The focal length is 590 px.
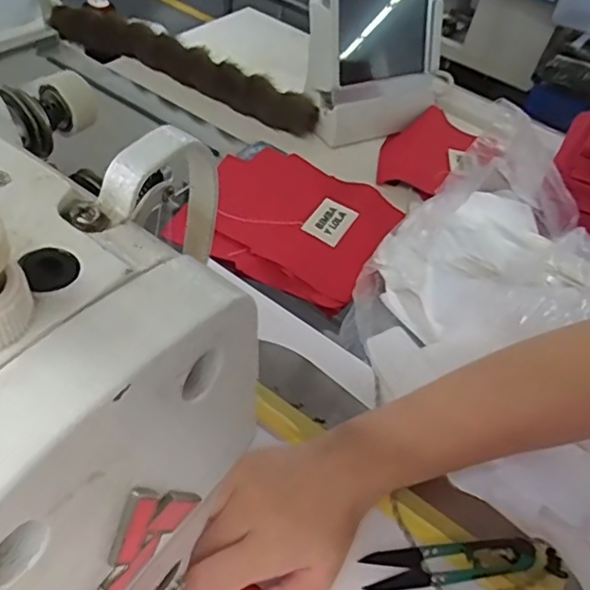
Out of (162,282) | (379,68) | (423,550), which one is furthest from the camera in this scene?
(379,68)

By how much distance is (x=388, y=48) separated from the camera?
2.403 ft

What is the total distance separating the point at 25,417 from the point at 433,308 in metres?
0.399

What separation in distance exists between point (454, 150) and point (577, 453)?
1.326ft

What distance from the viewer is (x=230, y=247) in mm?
495

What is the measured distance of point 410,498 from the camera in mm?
378

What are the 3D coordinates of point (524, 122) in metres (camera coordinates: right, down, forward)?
(0.295, -0.221, 0.759)

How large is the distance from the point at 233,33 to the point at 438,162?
12.67 inches

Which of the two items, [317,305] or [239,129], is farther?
[239,129]

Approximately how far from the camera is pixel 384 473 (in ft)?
1.123

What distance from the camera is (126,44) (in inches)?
27.63

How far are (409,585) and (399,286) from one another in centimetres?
22.0

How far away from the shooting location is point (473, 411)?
35.2 cm

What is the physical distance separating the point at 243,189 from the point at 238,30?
1.072ft

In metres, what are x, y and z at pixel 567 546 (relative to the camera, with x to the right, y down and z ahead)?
(0.173, 0.159, 0.379)

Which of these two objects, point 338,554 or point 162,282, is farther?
point 338,554

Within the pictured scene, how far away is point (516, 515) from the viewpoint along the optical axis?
0.385 m

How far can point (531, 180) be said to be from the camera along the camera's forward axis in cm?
47.1

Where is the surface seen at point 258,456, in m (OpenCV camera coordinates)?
(-0.021, 0.092, 0.336)

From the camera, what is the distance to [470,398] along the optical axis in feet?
1.170

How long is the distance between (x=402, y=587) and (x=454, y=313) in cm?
20.6

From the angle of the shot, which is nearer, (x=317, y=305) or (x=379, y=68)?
(x=317, y=305)

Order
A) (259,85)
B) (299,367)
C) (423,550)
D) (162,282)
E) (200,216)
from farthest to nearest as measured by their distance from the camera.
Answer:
(259,85)
(299,367)
(423,550)
(200,216)
(162,282)
